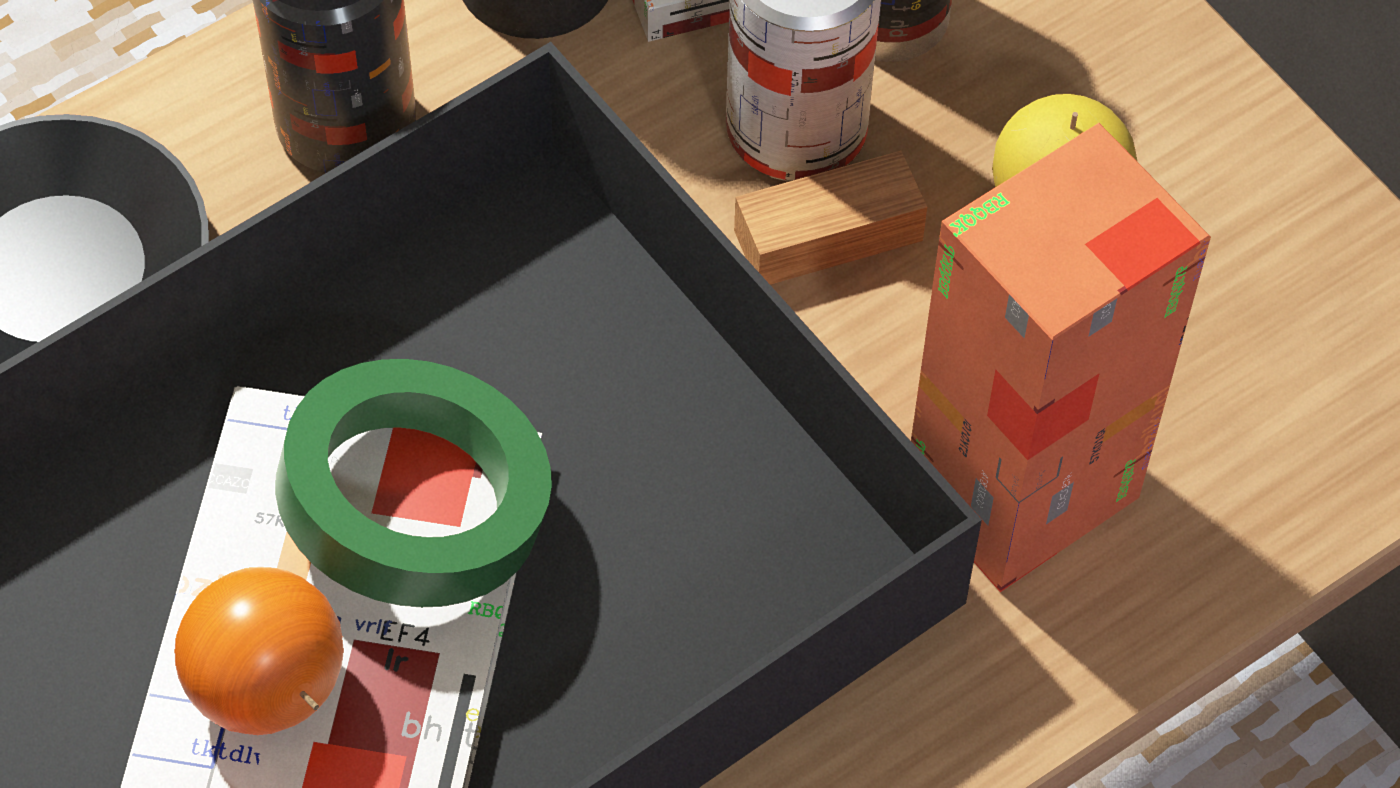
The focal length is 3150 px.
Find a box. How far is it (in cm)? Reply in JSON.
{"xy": [1054, 347], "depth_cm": 117.4}
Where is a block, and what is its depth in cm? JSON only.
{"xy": [830, 218], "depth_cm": 140.8}
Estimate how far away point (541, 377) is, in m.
1.393
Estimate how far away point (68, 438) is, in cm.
137.4
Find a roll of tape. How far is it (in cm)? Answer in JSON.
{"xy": [383, 549], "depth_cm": 127.1}
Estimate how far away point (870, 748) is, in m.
1.307
